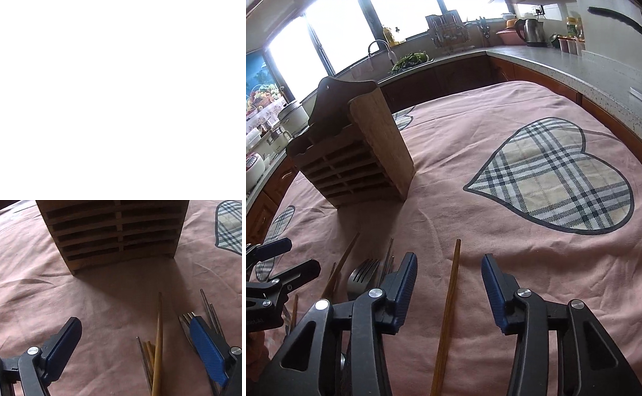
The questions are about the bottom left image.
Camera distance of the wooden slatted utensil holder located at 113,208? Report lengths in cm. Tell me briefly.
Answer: Estimated at 13 cm.
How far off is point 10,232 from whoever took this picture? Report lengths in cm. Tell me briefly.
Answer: Close to 26 cm.
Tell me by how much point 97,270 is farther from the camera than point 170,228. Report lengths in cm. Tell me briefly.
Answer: By about 4 cm.
